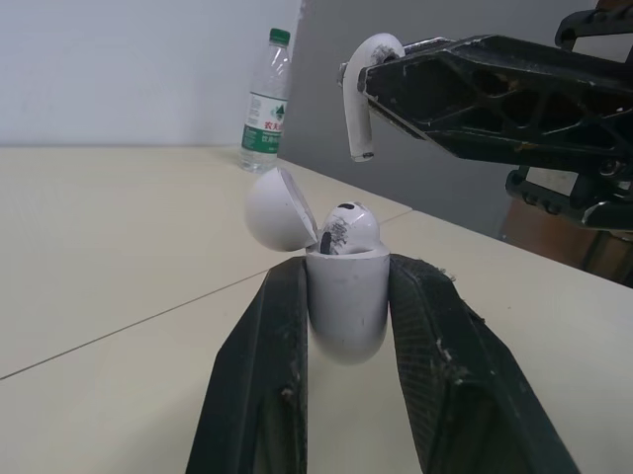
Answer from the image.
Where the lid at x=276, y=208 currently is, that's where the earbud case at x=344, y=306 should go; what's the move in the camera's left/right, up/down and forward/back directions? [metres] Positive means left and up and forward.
[0.015, 0.022, 0.001]
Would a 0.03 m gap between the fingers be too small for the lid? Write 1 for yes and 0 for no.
0
